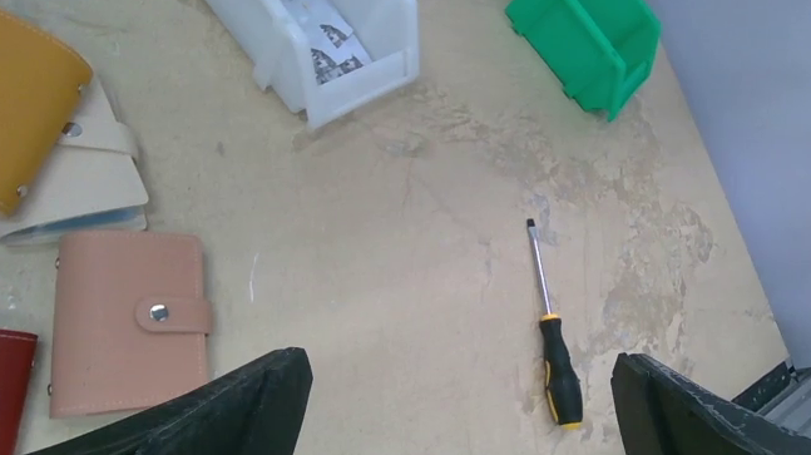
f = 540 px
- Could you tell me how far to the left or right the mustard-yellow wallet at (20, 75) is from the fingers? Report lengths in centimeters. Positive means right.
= -24.8
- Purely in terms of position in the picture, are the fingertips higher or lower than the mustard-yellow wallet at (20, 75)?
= lower
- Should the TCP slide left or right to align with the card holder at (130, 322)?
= left
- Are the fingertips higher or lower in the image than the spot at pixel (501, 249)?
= lower
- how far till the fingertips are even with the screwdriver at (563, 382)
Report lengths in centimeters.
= 16.3
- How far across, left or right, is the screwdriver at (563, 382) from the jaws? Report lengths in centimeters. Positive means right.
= +7.4
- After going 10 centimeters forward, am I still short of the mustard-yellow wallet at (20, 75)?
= yes
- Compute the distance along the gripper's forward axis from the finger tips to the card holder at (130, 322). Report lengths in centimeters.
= 10.5
